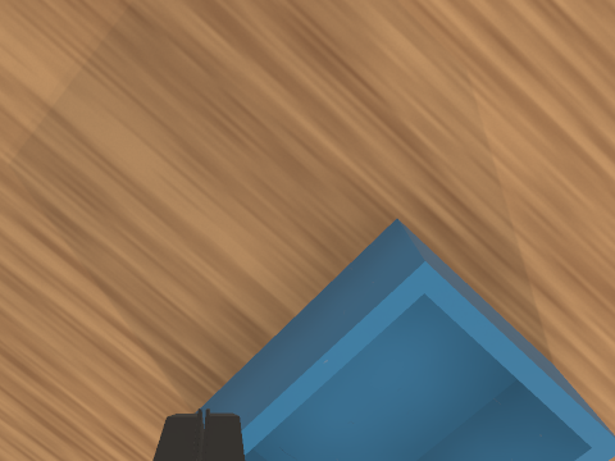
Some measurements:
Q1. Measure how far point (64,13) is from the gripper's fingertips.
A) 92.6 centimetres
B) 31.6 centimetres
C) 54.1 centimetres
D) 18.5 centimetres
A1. D)

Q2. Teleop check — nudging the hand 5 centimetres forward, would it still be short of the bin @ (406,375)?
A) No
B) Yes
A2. B)

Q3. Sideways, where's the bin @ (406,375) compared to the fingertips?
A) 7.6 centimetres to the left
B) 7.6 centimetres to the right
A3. B)

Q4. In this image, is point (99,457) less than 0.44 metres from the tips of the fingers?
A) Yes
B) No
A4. A)

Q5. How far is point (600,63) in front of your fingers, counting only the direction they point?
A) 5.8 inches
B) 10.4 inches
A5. A)

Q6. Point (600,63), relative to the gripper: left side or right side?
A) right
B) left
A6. A)

